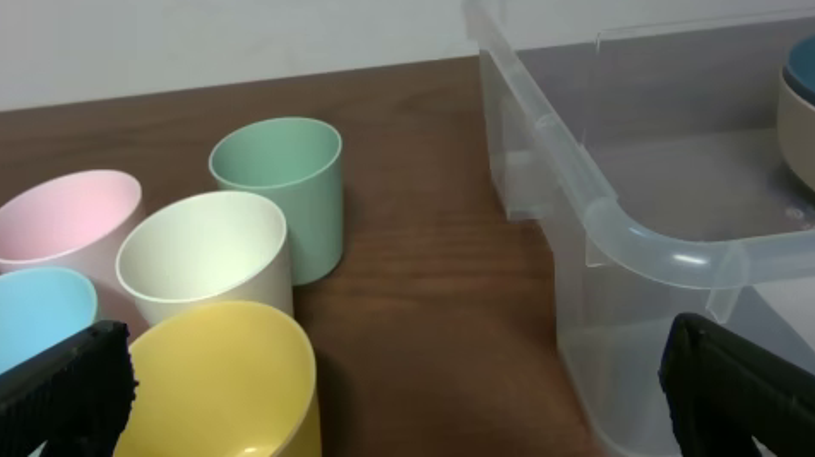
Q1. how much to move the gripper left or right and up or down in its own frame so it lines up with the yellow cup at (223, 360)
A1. Left by 2.6 inches / down by 4.1 inches

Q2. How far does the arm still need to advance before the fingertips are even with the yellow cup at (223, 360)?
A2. 3.7 inches

